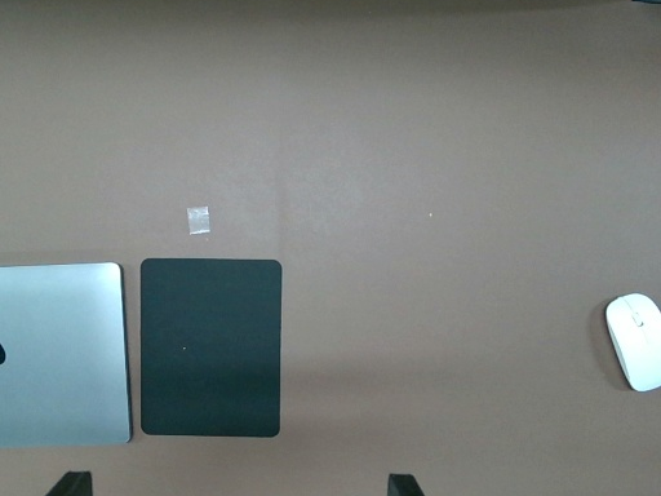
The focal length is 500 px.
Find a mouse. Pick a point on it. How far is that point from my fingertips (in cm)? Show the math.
Where the fingertips would meet: pixel (241, 485), depth ≈ 16.4 cm
Mouse: pixel (642, 344), depth ≈ 56.1 cm
Ahead = object depth − fingertip depth = 56.1 − 16.4 = 39.7 cm
Right of the fingertips ≈ 42.9 cm
Down from the fingertips ≈ -0.8 cm
Distance = √(ahead² + right² + down²) = √(39.7² + 42.9² + (-0.8)²) = 58.5 cm
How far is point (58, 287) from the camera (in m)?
0.568
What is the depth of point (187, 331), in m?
0.578
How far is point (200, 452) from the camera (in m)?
0.588
